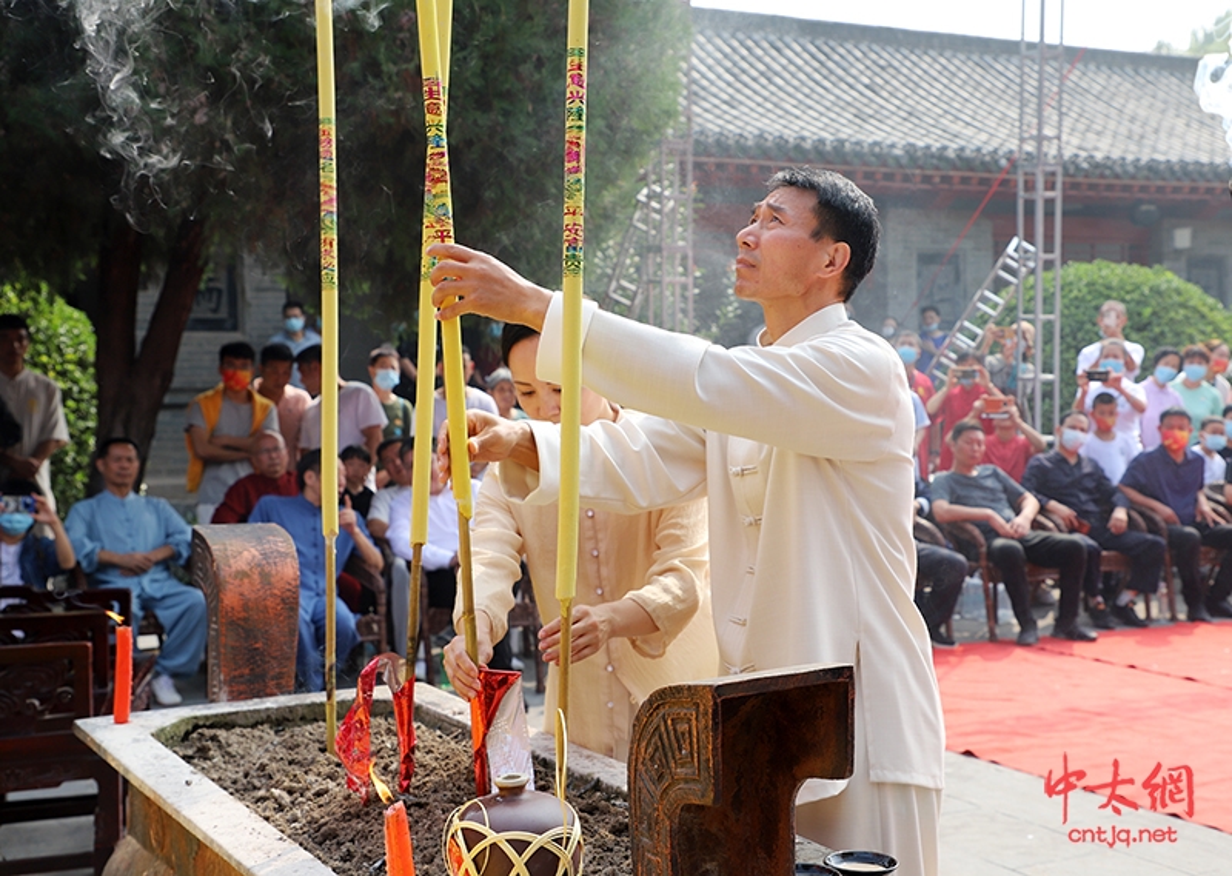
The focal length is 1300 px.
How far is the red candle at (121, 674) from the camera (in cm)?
315.6
